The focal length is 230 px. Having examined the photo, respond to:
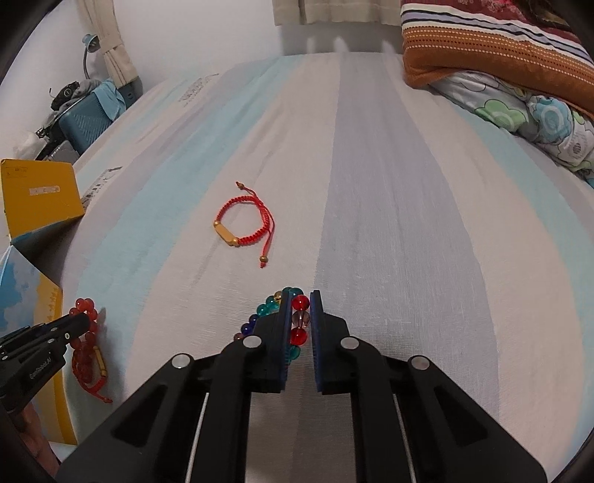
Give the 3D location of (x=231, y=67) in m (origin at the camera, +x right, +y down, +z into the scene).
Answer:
(-0.305, -0.741, 0.725)

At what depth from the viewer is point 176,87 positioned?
70.4 cm

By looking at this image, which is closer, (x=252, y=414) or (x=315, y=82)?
(x=252, y=414)

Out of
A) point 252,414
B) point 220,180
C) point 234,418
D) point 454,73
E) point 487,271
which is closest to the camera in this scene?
point 234,418

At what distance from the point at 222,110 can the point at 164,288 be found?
0.467 meters

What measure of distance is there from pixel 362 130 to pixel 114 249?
0.401 meters

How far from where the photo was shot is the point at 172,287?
182mm

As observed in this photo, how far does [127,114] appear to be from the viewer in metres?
0.661

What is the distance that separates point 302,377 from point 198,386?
3.57 inches

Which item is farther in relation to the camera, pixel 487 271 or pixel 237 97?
pixel 237 97

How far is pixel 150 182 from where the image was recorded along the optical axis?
0.308 m

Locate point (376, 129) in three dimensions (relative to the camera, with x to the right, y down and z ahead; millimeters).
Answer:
(121, -185, 329)

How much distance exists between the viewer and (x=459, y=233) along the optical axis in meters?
0.187

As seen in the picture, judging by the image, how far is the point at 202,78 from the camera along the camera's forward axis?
702 millimetres

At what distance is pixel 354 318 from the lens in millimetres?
153

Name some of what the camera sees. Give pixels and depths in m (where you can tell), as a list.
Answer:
- floral quilt (500, 113)
- gold tube (225, 234): 0.207 m
- multicoloured bead bracelet (300, 320)
- suitcase (89, 118)

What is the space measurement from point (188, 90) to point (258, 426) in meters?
0.979

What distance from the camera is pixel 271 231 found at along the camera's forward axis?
208 millimetres
